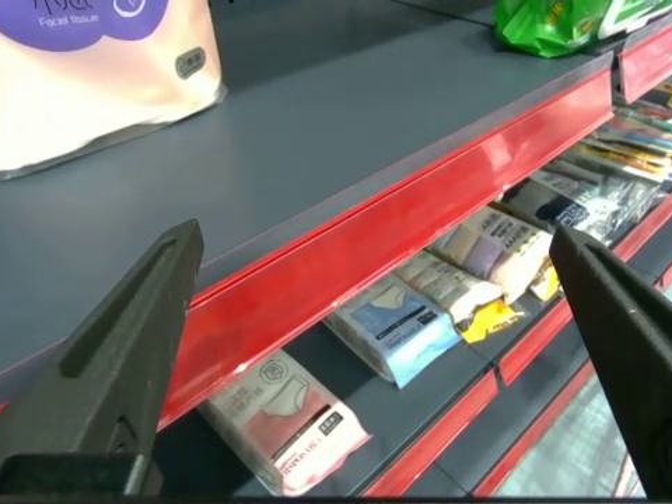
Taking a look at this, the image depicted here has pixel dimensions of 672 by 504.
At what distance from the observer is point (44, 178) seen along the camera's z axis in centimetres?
25.5

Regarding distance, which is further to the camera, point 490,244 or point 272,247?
point 490,244

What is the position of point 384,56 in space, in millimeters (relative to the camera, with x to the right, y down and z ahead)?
(39, -157, 371)

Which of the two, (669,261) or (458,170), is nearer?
(458,170)

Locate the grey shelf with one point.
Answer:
(318, 154)

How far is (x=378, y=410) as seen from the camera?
1.955 ft

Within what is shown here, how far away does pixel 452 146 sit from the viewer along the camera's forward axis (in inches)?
10.42

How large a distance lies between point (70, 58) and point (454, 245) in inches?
24.92

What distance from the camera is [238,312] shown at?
197 millimetres

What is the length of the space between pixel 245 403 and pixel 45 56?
44.9cm

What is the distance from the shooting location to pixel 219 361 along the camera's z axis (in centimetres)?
19.4

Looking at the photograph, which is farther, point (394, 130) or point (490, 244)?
point (490, 244)

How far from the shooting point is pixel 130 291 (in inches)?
3.95

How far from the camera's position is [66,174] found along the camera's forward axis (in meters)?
0.257

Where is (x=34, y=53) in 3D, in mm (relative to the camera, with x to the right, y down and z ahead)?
(-147, -96, 227)

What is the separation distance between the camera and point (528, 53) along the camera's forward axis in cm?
36.8

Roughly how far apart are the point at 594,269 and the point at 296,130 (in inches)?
8.12

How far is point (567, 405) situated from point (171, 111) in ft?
3.802
